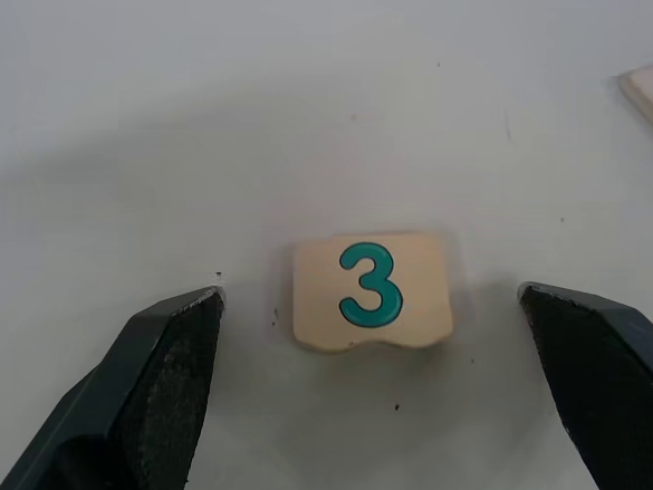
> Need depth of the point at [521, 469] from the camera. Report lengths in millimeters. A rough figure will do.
86 mm
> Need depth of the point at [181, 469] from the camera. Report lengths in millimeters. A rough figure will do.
72 mm
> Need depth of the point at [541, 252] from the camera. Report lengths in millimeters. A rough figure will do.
107 mm
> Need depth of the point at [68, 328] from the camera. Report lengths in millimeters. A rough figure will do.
98 mm
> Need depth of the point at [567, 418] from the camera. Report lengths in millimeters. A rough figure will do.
80 mm
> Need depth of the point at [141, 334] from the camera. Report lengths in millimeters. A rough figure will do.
70 mm
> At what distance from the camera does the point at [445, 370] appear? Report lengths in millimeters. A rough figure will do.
95 mm
